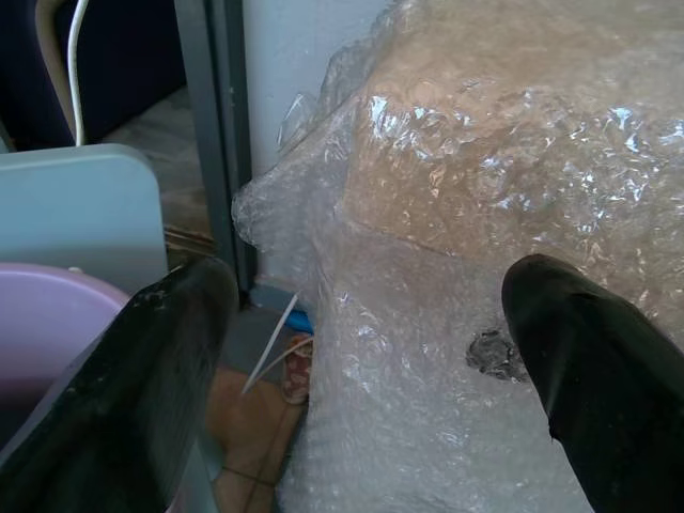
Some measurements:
- In this picture, how far from the camera is pixel (558,234)? (Unit: cm) Just the number.
= 11
- Find the depth of pixel (546,153). (Unit: cm) Just the number.
= 11
- From where the camera sits, does pixel (402,455) lie nearer than pixel (623,452)? (yes/no)
= no
- Find which of pixel (80,206) and pixel (471,47) lies farther from the camera.
= pixel (80,206)
- Roughly how far is pixel (623,452) from pixel (558,234) in the actual scene? (Unit: cm) Just the number.
= 6
- If you measured straight from pixel (80,206) to pixel (546,153) with a ruler, what would you get? (Unit: cm) Just the number.
= 40
- Work out how far pixel (462,49) is from the camera's viewpoint. (Unit: cm) Just the number.
= 12
- what's the real distance pixel (471,47) to pixel (402,455)
(Unit: cm) Just the number.
= 15
